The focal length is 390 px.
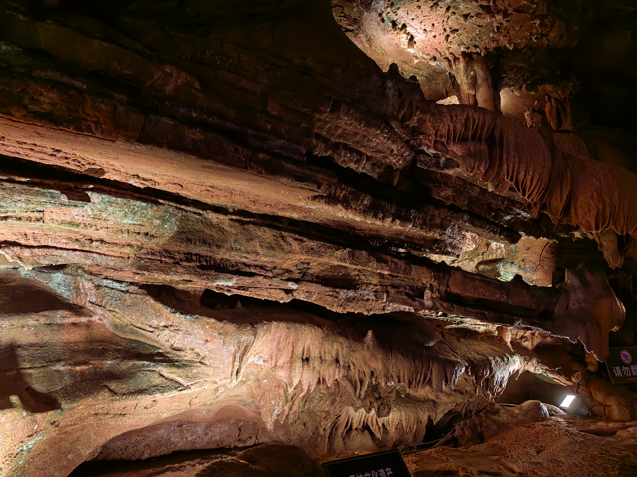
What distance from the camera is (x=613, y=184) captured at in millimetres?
3260

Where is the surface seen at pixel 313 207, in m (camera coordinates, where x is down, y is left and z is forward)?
(-0.27, 0.05, 3.26)

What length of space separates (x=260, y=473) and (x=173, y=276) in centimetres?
206

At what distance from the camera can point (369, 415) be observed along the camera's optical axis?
525 centimetres

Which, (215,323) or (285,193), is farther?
(215,323)

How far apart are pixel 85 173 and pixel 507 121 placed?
324 cm

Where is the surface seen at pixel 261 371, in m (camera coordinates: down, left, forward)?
(1.47, 0.63, 4.27)

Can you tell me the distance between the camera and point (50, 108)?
176 centimetres

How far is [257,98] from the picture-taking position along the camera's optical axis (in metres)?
2.43

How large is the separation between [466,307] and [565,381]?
3.68m

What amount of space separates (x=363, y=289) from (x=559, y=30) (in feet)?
11.6

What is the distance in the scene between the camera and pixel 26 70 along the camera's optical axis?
1684mm

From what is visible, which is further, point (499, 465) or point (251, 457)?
point (499, 465)

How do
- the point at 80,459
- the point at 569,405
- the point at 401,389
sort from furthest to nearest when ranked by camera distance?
the point at 569,405 > the point at 401,389 > the point at 80,459

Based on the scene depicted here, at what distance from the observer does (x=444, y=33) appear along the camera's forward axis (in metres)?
4.60

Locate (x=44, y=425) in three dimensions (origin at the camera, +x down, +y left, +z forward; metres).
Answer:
(1.56, 2.28, 3.20)

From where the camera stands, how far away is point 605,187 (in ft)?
10.7

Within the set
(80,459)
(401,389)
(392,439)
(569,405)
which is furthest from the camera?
(569,405)

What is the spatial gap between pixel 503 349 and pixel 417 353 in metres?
2.22

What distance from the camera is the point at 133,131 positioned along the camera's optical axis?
193 cm

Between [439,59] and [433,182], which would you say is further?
[439,59]

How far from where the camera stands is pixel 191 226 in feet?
10.8

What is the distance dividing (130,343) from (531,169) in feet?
12.8
